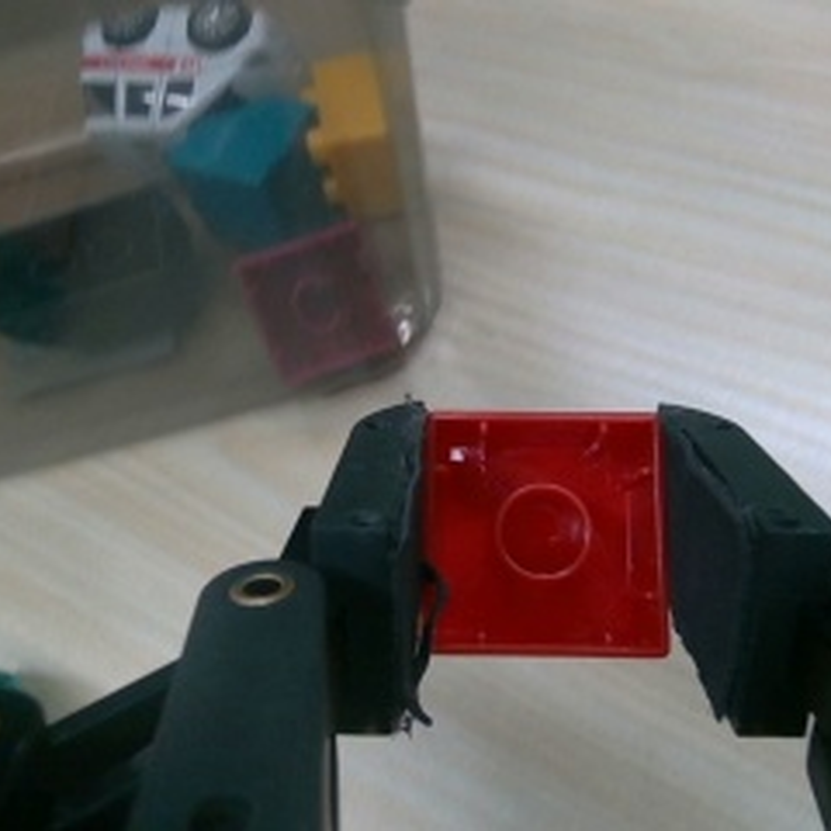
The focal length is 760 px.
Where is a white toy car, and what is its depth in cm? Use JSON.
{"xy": [167, 57], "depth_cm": 20.4}
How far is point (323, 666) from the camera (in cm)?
6.0
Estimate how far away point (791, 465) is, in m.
0.178
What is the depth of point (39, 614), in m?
0.183
